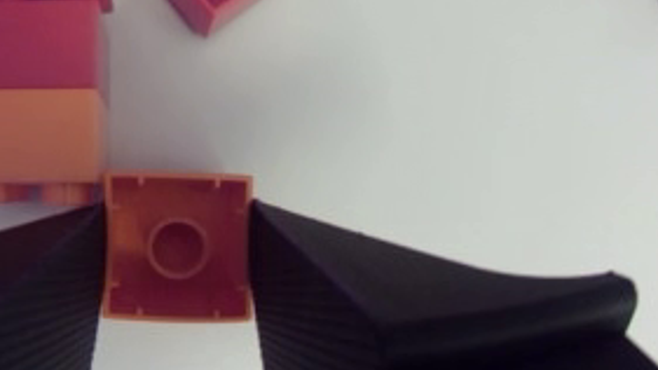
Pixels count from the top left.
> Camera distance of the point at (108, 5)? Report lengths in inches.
4.8in.
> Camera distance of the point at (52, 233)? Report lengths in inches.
2.9in.
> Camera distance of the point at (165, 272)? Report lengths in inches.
4.0in.
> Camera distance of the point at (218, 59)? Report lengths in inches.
5.3in.
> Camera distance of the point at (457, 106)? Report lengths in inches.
6.2in.
